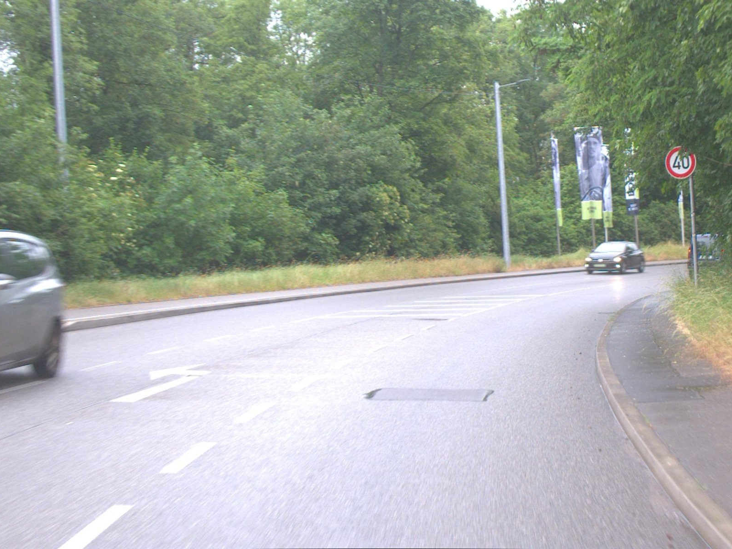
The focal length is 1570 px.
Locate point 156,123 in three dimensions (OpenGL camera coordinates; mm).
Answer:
(-8155, 5841, -61037)

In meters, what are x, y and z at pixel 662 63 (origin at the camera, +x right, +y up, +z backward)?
(4.56, 3.22, -24.07)

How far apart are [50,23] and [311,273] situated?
12036mm

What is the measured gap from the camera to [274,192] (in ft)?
191

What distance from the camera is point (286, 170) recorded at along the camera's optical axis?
62.1 meters

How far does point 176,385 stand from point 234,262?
37.9m

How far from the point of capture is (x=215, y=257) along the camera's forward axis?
5515 cm

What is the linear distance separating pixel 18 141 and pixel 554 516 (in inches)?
1146

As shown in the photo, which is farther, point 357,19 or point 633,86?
point 357,19

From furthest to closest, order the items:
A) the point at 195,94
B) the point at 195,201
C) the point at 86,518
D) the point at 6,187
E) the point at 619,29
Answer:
the point at 195,94 > the point at 195,201 > the point at 6,187 > the point at 619,29 > the point at 86,518

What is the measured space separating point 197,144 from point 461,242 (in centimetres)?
1600

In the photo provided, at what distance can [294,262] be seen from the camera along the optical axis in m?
61.8

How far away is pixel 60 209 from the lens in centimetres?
3801

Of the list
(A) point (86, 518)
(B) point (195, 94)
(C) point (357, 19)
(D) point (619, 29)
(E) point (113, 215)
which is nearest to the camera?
(A) point (86, 518)

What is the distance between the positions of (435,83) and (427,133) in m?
2.67

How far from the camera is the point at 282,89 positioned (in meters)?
70.9

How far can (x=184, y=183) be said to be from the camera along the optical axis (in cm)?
5581

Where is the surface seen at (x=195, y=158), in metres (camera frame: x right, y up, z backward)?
(-6.63, 4.46, -60.92)

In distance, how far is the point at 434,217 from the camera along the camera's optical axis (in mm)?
71832

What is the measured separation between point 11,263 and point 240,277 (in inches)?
1255

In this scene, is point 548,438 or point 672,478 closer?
point 672,478

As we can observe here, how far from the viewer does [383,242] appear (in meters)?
66.6

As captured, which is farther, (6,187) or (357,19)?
(357,19)
